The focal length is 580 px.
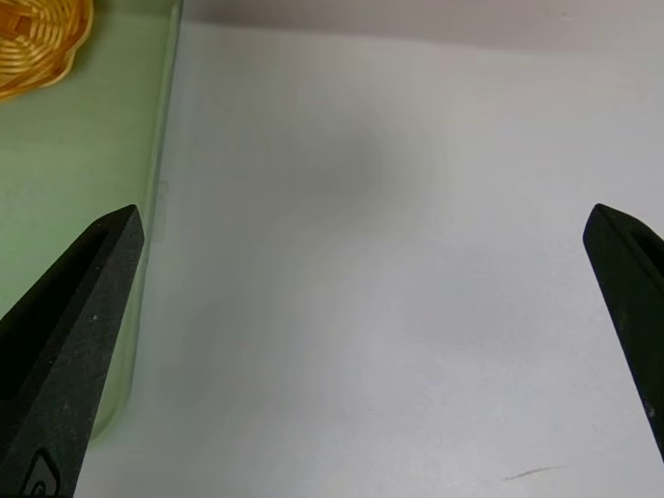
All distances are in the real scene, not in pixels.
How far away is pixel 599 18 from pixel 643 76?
37 millimetres

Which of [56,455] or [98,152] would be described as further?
[98,152]

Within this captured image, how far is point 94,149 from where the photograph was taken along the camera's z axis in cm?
29.3

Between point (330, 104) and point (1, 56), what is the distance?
0.164 metres

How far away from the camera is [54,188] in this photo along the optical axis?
292 millimetres

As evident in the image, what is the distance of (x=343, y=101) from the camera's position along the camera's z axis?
0.961 ft

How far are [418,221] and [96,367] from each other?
21.4cm

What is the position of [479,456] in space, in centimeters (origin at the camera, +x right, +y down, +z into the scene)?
(7.1, 10.1, 28.1)

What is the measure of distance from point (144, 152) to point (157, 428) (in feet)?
0.459

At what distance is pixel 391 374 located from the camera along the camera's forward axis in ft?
0.932

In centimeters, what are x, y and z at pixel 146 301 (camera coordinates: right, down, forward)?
(-9.5, 2.7, 28.9)

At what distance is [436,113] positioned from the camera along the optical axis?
0.292 metres

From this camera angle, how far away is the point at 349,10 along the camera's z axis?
0.971ft

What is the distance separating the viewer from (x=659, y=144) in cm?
28.9

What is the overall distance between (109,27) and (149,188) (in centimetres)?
9.0

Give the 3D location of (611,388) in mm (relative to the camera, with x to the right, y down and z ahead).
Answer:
(134, 67, 282)

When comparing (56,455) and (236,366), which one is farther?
(236,366)

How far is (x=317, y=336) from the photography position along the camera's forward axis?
28.6 cm

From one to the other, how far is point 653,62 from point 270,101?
0.193 m

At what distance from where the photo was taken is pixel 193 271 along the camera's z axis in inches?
11.39

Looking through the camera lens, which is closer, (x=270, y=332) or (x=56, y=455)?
(x=56, y=455)
